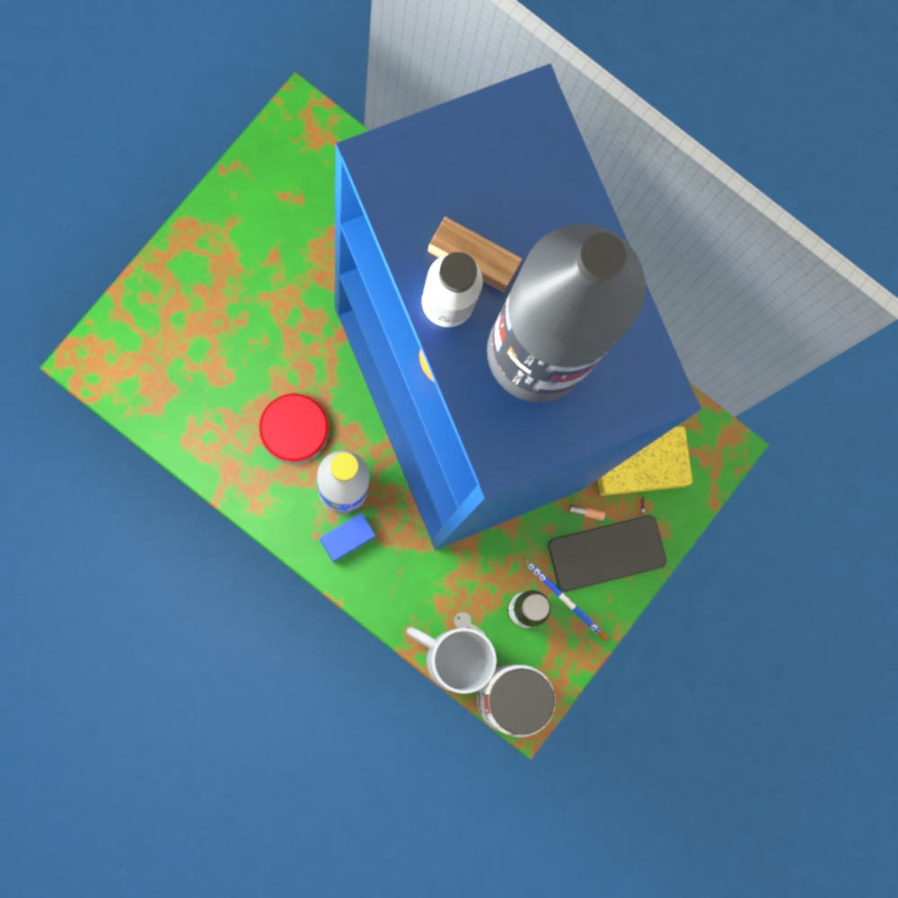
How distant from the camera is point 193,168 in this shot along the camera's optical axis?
100.76 inches

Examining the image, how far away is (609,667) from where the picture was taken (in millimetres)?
2497

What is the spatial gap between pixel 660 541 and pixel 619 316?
892 millimetres

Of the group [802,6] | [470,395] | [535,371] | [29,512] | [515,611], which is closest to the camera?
[535,371]

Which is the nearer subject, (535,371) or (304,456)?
(535,371)

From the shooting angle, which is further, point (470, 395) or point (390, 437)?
point (390, 437)

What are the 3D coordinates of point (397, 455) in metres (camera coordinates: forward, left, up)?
(1.875, 0.064, -0.008)

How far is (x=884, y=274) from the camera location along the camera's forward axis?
262.8 cm

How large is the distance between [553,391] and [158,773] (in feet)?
4.692

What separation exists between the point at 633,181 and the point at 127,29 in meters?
1.056

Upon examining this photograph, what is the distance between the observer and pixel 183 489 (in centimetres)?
248.4

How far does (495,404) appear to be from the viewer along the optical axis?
127.6 centimetres

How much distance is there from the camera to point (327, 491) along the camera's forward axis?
5.664 ft

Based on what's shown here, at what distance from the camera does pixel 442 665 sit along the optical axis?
185.2 centimetres

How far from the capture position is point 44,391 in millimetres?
2488

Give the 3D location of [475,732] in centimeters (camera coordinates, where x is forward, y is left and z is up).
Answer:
(246.6, -4.3, -46.2)

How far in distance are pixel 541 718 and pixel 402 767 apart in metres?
0.766
